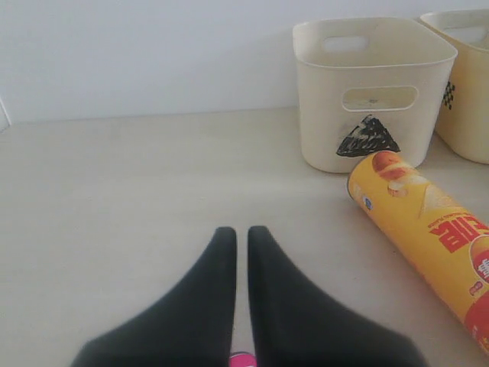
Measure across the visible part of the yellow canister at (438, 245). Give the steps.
Actual size ≈ 6.2 cm
Edges: (414, 267), (474, 215)
Size in the image = √((474 − 414)² + (267 − 215)²) = 79 px
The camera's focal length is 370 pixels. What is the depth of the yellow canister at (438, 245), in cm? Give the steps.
Distance from the camera = focal length × actual size / size in the image = 370 × 6.2 / 79 = 29.0 cm
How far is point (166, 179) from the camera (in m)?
0.514
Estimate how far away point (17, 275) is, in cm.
38.0
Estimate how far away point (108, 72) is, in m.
0.652
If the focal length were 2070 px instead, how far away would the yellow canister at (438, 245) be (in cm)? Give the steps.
Distance from the camera = focal length × actual size / size in the image = 2070 × 6.2 / 79 = 162.5 cm
